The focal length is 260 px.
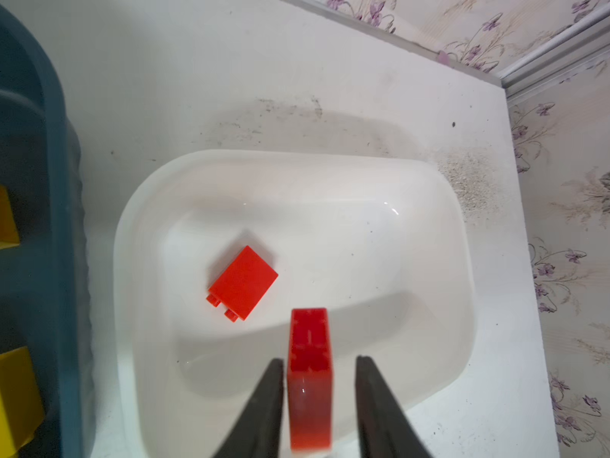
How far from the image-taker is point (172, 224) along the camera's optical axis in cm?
18.1

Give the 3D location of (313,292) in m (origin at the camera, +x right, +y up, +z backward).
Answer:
(0.008, -0.051, -0.218)

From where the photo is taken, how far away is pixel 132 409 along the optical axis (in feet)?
0.37

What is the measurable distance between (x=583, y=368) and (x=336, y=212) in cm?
49.3

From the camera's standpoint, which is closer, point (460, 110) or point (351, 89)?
point (351, 89)

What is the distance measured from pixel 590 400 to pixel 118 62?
70.4cm

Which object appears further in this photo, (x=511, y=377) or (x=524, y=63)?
(x=524, y=63)

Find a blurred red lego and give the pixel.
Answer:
[309,349]

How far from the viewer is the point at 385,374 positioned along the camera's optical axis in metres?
0.20

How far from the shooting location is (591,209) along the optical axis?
36.1 centimetres

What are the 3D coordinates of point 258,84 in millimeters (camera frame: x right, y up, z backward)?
(-39, 116, -222)

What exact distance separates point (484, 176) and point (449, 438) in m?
0.30

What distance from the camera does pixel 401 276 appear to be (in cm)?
25.6

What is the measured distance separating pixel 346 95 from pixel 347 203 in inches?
4.22

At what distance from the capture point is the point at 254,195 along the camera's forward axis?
20.3 cm

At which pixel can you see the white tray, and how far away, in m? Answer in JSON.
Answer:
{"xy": [130, 222], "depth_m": 0.120}

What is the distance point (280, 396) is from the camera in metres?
0.09

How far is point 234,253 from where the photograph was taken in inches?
7.73

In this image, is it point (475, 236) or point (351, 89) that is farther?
point (475, 236)
